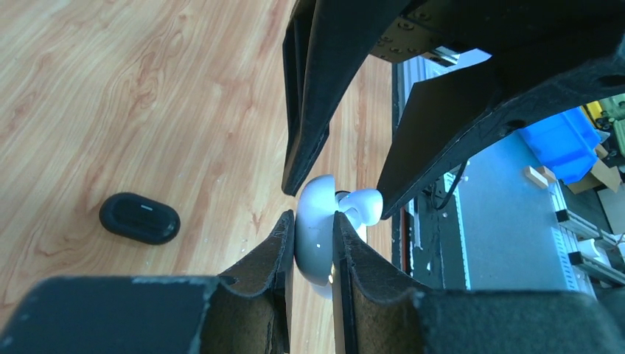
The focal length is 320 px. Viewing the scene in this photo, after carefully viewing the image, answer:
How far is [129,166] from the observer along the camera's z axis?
1.037 ft

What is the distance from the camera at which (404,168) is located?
0.156 m

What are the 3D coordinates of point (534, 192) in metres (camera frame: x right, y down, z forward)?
(0.536, 0.032, 0.781)

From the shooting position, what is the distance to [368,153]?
51.4 cm

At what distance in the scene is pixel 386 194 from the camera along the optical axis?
165mm

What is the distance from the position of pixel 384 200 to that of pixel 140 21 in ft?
1.295

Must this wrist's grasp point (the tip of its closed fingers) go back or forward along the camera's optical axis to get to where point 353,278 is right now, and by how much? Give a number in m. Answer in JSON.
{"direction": "back", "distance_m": 0.070}

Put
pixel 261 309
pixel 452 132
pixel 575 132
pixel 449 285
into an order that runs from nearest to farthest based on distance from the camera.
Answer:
pixel 261 309, pixel 452 132, pixel 449 285, pixel 575 132

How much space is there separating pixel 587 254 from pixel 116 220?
37.60 inches

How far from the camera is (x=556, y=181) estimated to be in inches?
34.69

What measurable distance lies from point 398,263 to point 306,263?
13.97 inches

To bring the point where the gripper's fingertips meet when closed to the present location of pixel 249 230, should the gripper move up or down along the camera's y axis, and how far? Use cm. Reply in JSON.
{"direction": "down", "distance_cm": 3.9}

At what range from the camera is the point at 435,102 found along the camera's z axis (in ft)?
0.481

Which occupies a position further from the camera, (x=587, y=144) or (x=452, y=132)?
(x=587, y=144)

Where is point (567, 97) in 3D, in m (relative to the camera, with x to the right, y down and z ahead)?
(0.081, -0.027, 0.102)

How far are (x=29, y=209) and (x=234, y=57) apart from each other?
29.7cm

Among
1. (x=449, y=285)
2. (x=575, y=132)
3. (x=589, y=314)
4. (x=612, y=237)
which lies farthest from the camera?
(x=612, y=237)

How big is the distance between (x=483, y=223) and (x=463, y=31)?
1.898 feet

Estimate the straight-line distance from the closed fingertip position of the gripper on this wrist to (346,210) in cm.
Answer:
1.7

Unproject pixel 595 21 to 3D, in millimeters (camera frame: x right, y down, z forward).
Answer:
(76, -43, 86)

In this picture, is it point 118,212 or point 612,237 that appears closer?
point 118,212

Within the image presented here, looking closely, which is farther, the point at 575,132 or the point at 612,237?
the point at 612,237

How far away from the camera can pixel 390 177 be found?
0.167 m

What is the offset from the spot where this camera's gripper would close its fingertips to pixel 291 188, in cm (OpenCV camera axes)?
(-1.1, -1.3, 0.4)

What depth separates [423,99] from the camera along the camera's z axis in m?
0.158

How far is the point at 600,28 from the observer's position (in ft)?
0.285

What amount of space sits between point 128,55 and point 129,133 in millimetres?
102
